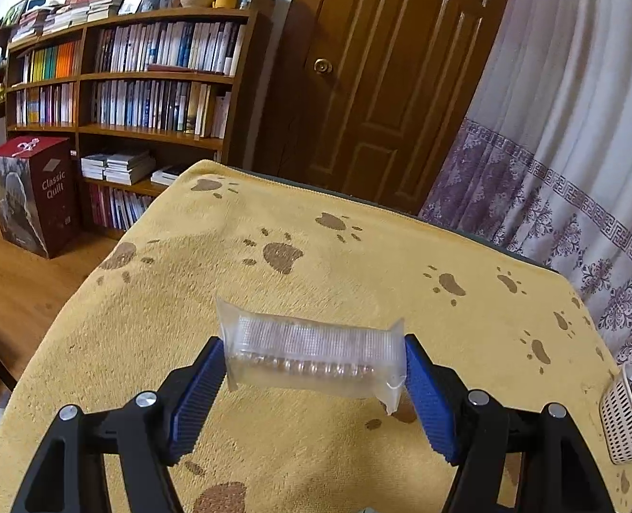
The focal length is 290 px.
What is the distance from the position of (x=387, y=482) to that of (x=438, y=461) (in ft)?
0.16

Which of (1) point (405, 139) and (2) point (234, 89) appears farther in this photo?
(1) point (405, 139)

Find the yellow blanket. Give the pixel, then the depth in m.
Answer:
(268, 282), 0.269 m

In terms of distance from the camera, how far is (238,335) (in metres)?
0.11

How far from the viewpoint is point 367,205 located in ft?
1.49

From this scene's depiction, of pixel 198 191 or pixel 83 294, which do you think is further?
pixel 198 191

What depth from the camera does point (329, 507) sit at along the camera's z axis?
135mm

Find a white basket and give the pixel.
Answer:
(623, 424)

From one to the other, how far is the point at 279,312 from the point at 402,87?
1.19 m

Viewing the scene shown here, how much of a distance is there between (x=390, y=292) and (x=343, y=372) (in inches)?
8.77

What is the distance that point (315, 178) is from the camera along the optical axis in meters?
1.34

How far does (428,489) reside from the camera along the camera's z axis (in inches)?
6.09

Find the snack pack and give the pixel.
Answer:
(312, 353)

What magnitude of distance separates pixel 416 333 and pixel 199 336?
20.5 cm

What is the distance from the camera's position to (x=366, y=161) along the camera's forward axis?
4.166 ft

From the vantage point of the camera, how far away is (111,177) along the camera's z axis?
3.642 ft

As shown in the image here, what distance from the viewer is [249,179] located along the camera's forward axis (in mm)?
416

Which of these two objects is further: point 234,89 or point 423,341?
point 234,89

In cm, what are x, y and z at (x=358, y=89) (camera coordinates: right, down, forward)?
(17.9, -70.1, 108.7)

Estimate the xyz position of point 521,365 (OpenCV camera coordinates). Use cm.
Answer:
(25.3, 13.2, 27.7)
